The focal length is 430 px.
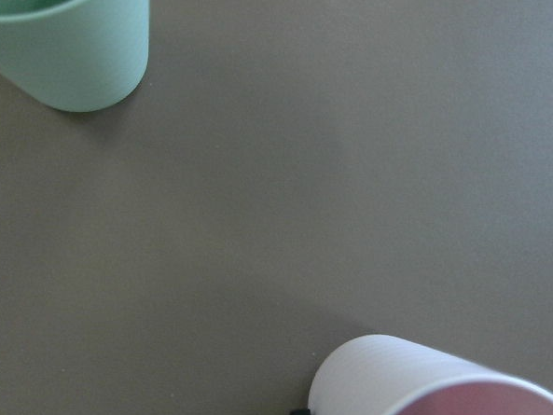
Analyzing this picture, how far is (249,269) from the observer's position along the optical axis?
0.619ft

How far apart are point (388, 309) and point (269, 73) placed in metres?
0.124

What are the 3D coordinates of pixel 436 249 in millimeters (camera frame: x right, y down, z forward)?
(76, 20, 205)

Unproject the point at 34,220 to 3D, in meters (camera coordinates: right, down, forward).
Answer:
(-0.099, 0.005, 0.179)

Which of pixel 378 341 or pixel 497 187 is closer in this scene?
pixel 378 341

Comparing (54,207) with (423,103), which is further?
(423,103)

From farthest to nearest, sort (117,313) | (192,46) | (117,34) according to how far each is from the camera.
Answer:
(192,46) > (117,313) > (117,34)

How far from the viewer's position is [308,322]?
0.617 ft

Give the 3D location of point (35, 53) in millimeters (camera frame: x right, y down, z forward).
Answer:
(-71, -45, 128)

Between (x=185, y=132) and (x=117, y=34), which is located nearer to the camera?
(x=117, y=34)

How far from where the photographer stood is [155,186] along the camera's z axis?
0.621ft

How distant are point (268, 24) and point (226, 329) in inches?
5.74

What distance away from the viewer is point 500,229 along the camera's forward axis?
213 millimetres

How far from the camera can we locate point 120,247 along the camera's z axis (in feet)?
0.598

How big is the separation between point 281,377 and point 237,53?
14.8 centimetres

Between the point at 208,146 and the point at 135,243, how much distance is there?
0.174 ft

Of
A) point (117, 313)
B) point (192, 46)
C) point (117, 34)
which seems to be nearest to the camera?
point (117, 34)

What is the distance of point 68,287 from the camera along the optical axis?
0.176 metres

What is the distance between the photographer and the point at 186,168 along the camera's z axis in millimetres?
193

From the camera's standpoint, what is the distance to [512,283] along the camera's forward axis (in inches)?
8.19

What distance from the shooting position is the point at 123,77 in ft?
0.575

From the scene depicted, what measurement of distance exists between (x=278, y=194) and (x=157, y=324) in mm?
75

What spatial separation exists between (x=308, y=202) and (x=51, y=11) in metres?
0.123
